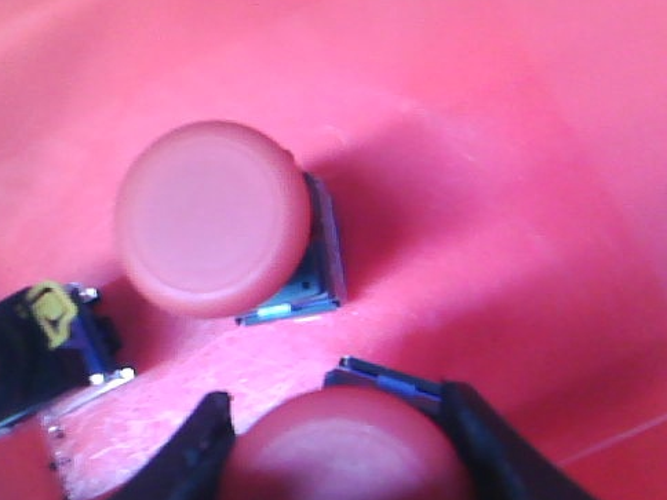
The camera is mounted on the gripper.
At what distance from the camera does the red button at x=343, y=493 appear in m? 0.084 metres
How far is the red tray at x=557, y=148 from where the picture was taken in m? 0.198 metres
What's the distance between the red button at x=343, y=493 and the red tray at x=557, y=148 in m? 0.143 metres
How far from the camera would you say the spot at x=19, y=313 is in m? 0.169 metres
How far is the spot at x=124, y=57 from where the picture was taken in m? 0.220 metres
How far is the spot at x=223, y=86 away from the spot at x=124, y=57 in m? 0.035 metres
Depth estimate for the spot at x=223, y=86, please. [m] 0.214 metres
